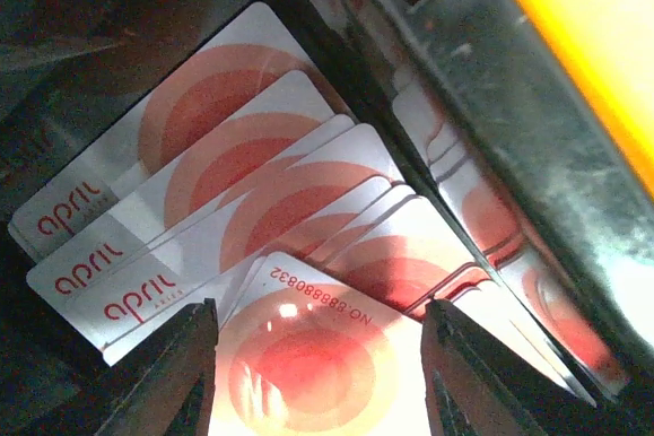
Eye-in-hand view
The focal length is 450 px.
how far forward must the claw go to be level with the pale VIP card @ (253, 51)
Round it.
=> 0.03 m.
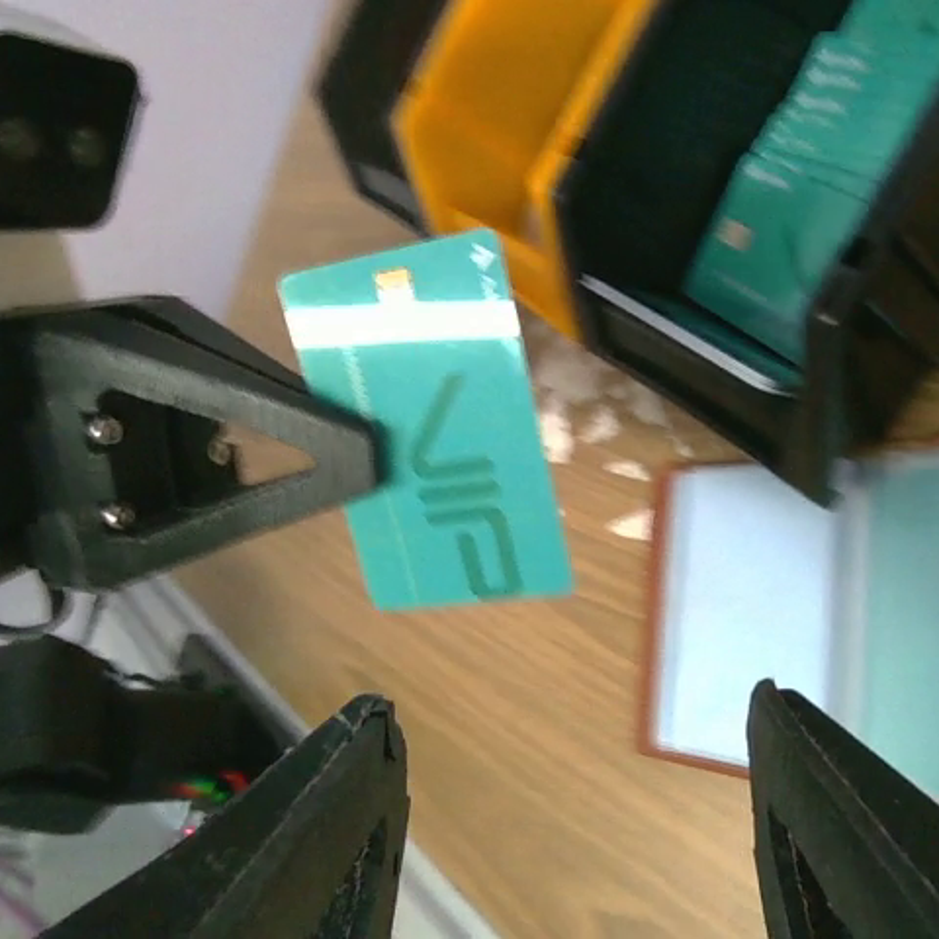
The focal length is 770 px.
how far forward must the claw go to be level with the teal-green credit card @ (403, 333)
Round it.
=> 0.10 m.
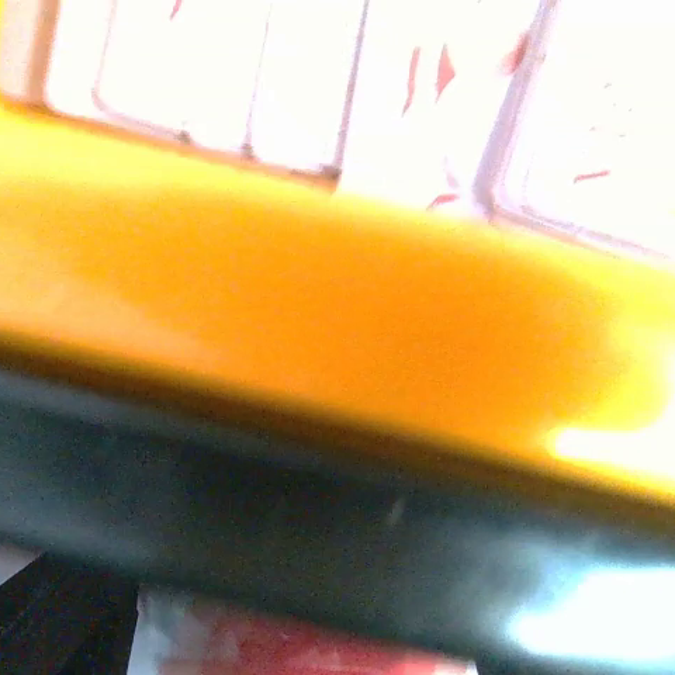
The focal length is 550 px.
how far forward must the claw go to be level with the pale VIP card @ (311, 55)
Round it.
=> 0.02 m.
